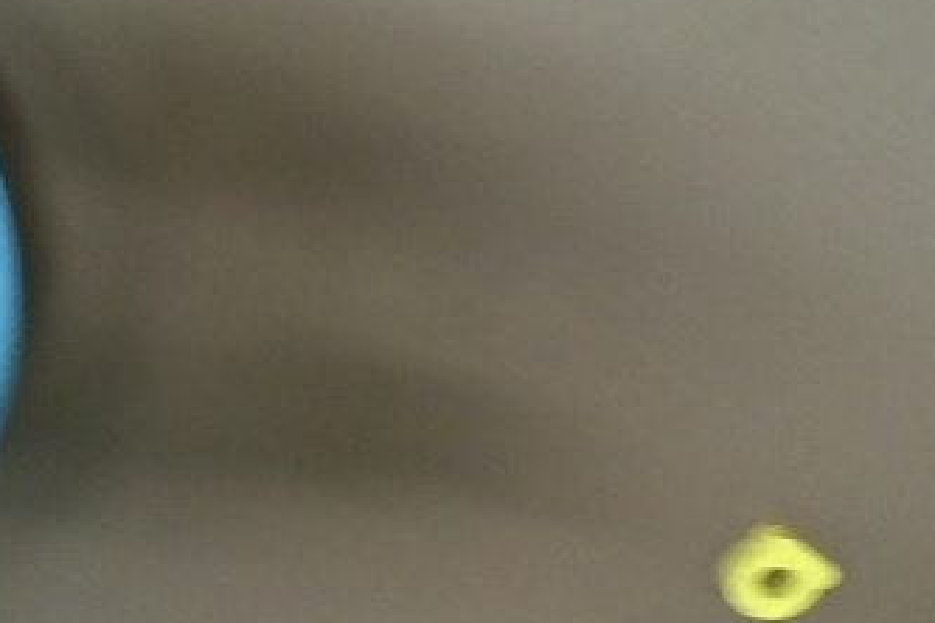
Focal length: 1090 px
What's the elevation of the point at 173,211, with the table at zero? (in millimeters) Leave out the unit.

0

